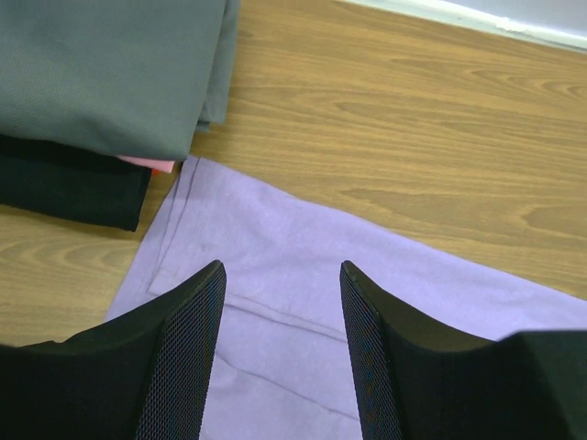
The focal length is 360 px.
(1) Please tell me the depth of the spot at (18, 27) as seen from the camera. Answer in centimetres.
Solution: 20.6
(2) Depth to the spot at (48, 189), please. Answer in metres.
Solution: 0.238
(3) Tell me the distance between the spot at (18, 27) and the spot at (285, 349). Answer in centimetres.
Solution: 26.9
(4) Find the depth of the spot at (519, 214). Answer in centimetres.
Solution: 35.6
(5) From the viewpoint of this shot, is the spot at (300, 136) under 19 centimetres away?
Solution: No.
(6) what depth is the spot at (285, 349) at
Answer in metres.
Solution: 0.277
